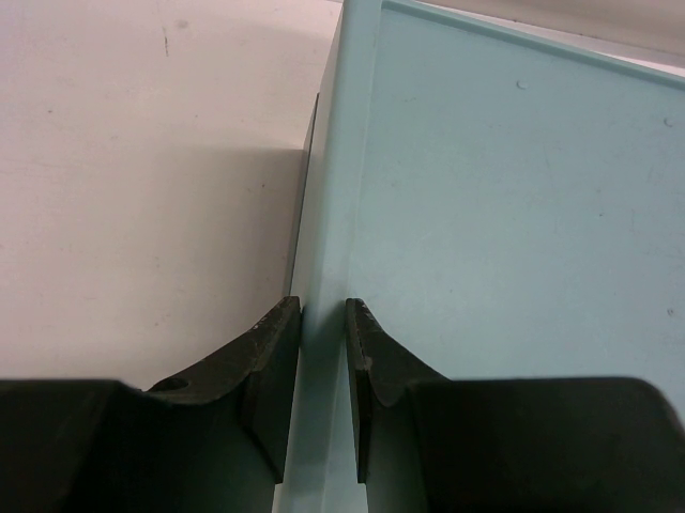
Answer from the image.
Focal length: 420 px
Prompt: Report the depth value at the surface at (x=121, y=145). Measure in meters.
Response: 0.303 meters, roughly.

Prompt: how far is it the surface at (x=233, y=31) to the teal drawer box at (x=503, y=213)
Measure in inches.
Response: approx 10.6 inches

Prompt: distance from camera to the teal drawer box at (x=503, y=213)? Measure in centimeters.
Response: Maybe 19.5 centimeters.

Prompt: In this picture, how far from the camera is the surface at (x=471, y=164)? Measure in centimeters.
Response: 19.6 centimeters, roughly.

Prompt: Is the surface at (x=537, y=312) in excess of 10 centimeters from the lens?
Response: Yes

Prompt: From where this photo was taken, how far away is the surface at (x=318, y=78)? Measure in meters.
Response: Roughly 0.343 meters from the viewpoint.

